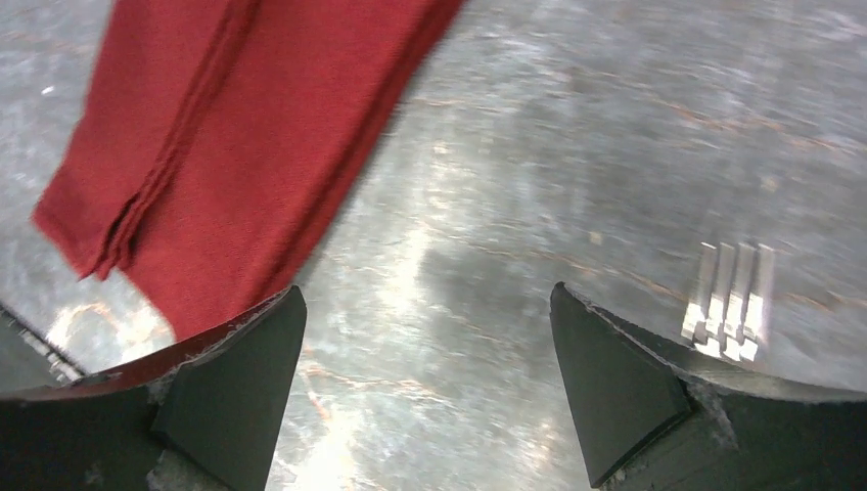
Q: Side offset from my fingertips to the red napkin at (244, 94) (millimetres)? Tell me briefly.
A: 89 millimetres to the left, roughly.
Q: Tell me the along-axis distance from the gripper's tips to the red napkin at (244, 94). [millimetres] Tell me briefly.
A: Around 111 millimetres to go.
